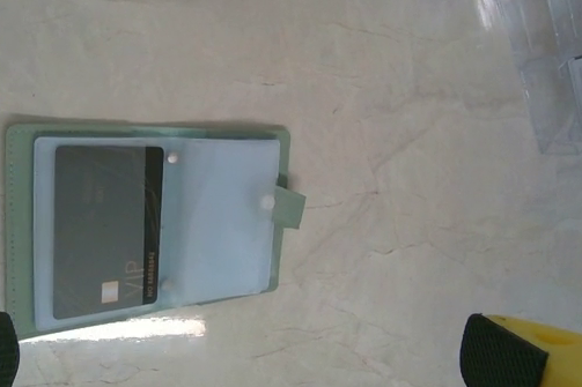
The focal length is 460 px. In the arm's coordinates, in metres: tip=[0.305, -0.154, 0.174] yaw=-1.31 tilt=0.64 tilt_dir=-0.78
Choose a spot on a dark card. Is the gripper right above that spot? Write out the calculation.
Dark card: at (109, 224)
Spot straight below the gripper: (70, 204)
Gap right in the picture ≈ 0.018 m
Gap up in the picture ≈ -0.012 m
Picture right, in the arm's axes = (cos(yaw), sin(yaw)) = (cos(-1.31), sin(-1.31)) = (0.258, -0.966)
Picture up, in the arm's axes = (-sin(yaw), cos(yaw)) = (0.966, 0.258)
Move = gap right * picture right + gap up * picture up = 0.018 * (0.258, -0.966) + (-0.012) * (0.966, 0.258) = (-0.007, -0.020) m
Target = tip + move = (0.305, -0.154) + (-0.007, -0.020) = (0.298, -0.174) m
Length of the move = sqrt((-0.007)^2 + (-0.020)^2) = 0.021 m
Lined up (within 0.02 m)? 0.021 >= 0.02, so no
